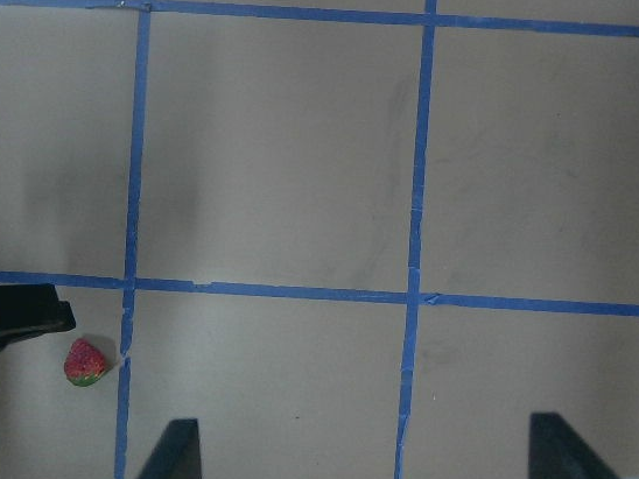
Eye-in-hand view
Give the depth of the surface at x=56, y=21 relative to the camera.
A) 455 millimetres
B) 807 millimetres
A
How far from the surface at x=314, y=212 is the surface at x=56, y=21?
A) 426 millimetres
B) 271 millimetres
B
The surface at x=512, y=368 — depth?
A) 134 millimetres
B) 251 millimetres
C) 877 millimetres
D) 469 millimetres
D
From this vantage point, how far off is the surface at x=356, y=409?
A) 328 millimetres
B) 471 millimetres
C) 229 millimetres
B
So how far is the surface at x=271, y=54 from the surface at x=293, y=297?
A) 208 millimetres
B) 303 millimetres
A
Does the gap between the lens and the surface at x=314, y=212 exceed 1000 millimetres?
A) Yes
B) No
B
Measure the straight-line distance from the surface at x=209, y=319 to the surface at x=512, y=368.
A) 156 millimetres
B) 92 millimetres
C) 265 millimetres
C
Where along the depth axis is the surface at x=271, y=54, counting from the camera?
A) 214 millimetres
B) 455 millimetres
B
